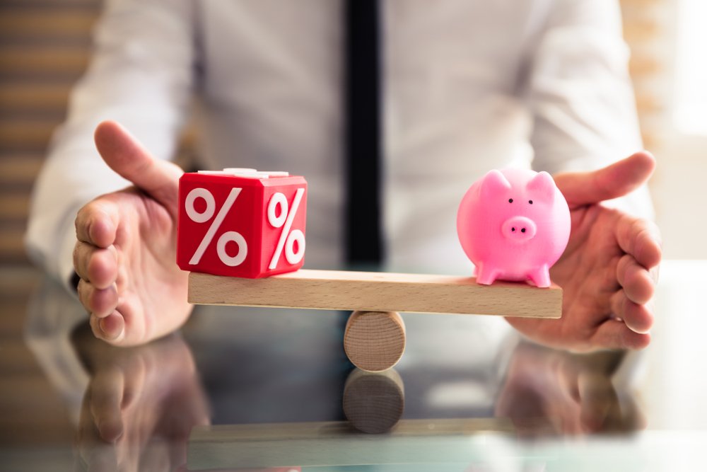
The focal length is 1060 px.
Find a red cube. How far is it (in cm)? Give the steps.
Position in the image: (242, 223)
Edge pixels: (177, 224), (305, 220)
Apparent size = sqrt((305 - 177)**2 + (224 - 220)**2) = 128 px
True size ~ 7.0 cm
Depth = focal length * true size / apparent size = 1060 * 7.0 / 128 = 58.0 cm
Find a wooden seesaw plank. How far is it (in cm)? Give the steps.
Position in the image: (378, 294)
Edge pixels: (189, 286), (559, 300)
Apparent size = sqrt((559 - 189)**2 + (300 - 286)**2) = 370 px
True size ~ 20.2 cm
Depth = focal length * true size / apparent size = 1060 * 20.2 / 370 = 57.9 cm
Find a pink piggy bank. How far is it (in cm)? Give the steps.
Position in the image: (513, 226)
Edge pixels: (510, 279), (517, 169)
Apparent size = sqrt((517 - 510)**2 + (279 - 169)**2) = 110 px
True size ~ 5.9 cm
Depth = focal length * true size / apparent size = 1060 * 5.9 / 110 = 56.9 cm
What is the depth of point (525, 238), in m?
0.56
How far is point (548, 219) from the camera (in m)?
0.56
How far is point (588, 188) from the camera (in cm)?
64.5
